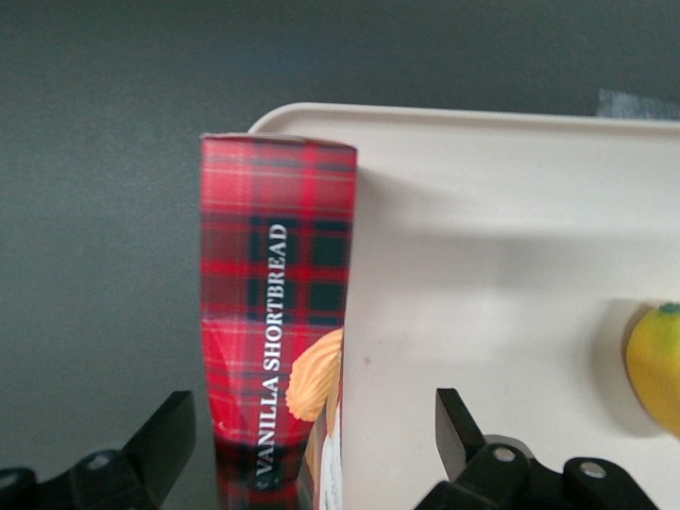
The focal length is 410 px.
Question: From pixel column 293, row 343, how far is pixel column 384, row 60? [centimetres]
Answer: About 16 cm apart.

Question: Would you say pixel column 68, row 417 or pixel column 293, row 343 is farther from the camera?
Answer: My answer is pixel column 68, row 417.

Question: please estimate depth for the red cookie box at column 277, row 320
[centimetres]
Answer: Maybe 11 cm.

